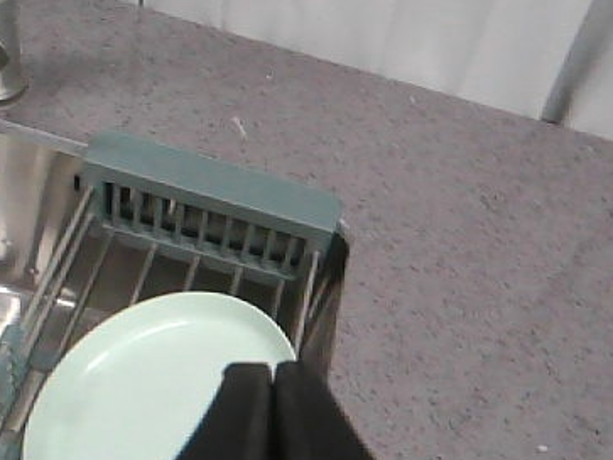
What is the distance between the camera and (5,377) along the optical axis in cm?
51.0

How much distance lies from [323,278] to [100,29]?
10.93 inches

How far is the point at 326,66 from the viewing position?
0.717 m

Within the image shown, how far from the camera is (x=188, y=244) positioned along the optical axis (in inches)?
25.43

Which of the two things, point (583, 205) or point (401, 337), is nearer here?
point (401, 337)

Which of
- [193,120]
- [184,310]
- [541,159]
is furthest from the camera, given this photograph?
[541,159]

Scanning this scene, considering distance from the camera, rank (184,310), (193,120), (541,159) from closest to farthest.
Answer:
(184,310) < (193,120) < (541,159)

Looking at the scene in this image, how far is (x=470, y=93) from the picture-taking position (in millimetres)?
723

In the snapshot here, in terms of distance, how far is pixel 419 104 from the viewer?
710 millimetres

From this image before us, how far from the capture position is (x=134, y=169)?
0.598m

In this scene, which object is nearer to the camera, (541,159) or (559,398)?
(559,398)

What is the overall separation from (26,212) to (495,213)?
0.371 m

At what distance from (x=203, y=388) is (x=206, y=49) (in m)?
0.298

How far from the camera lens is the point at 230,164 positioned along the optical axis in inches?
24.41

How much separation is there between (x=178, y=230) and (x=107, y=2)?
0.222 metres

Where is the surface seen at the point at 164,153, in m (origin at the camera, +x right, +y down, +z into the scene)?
(-0.104, -0.057, 0.614)

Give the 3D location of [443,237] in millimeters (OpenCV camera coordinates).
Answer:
(101, 6, 622)

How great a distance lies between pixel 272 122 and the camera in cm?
66.1

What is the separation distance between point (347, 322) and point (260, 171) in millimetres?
138

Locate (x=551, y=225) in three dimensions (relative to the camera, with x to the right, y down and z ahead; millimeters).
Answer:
(187, -3, 651)

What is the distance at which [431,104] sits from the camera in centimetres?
71.3

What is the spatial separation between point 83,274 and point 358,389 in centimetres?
23.2

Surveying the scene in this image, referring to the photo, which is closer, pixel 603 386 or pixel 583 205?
pixel 603 386
